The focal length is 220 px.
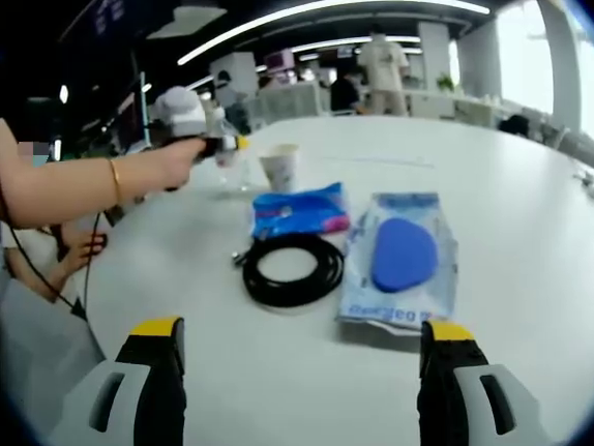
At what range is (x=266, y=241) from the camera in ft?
0.886

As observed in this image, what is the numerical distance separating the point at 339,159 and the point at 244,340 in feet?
1.401

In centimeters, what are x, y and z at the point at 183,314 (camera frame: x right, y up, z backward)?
(-13.0, -10.4, -21.2)

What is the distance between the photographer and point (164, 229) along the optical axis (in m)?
0.381

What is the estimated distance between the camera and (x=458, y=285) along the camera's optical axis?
0.176m

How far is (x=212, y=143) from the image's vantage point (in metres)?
0.302

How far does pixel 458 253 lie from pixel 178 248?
0.399 m

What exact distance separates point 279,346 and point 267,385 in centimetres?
3.9

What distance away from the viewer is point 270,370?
152mm

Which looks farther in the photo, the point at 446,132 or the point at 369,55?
the point at 369,55

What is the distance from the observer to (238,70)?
15.028 feet

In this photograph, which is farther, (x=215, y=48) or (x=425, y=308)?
(x=215, y=48)

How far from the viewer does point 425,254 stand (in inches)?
8.10

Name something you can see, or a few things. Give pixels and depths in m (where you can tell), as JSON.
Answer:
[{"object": "paper cup", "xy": [280, 166], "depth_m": 0.342}, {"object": "blue packet", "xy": [300, 211], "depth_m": 0.308}, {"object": "coiled black cable", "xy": [293, 272]}, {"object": "bottle", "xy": [228, 150], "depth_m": 0.334}]

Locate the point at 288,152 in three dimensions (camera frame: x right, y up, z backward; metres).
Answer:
(-0.015, 0.122, -0.368)

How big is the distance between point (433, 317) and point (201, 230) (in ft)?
1.143

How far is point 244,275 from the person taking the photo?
23.2cm

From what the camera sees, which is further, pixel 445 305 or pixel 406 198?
pixel 406 198
